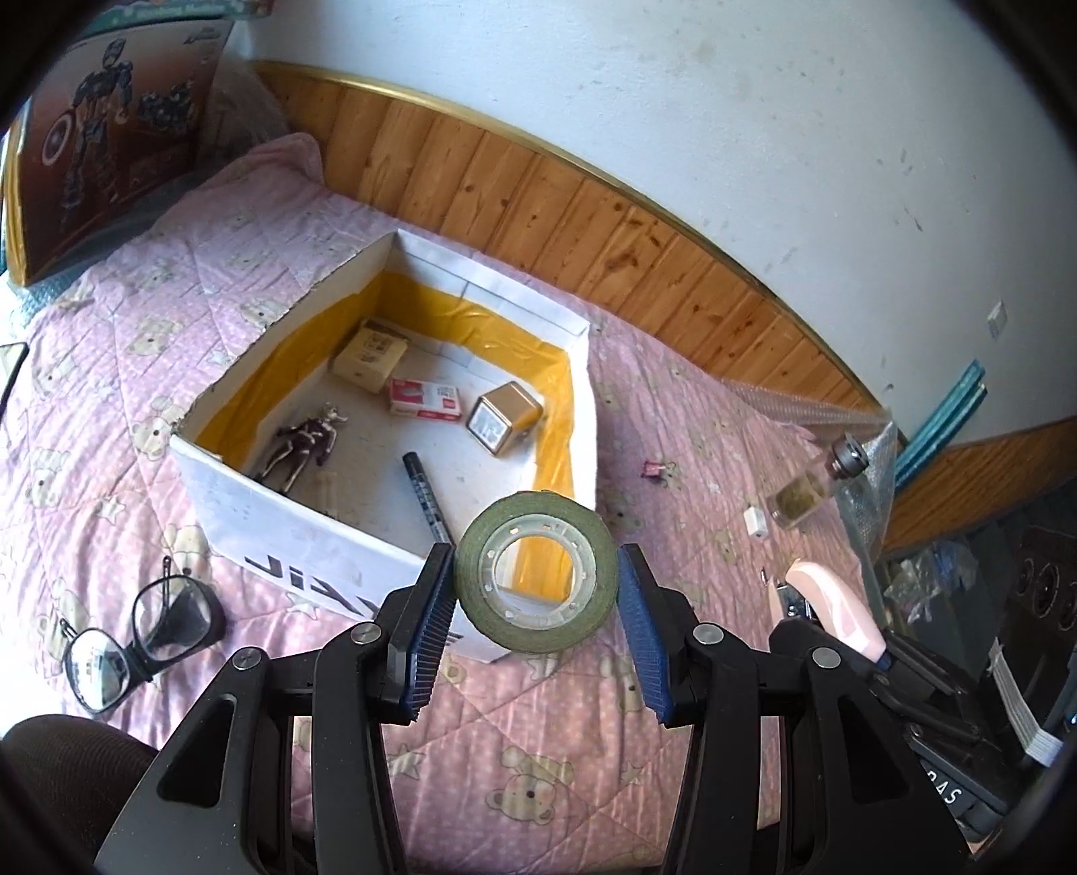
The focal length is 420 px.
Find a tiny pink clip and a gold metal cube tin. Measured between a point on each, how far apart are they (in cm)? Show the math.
Tiny pink clip: at (653, 468), depth ≈ 50.1 cm
Gold metal cube tin: at (505, 418), depth ≈ 37.2 cm
Difference in the image plane ≈ 18.2 cm
Depth difference = 50.1 - 37.2 = 12.9 cm
Straight-line distance = √(difference in the image plane² + depth difference²) = √(18.2² + 12.9²) = 22.3 cm
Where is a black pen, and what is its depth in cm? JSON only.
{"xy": [425, 495], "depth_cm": 32.0}
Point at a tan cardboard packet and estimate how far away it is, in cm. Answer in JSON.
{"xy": [371, 354], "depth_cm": 36.7}
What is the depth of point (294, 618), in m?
0.223
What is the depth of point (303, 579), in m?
0.211
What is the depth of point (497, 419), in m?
0.374
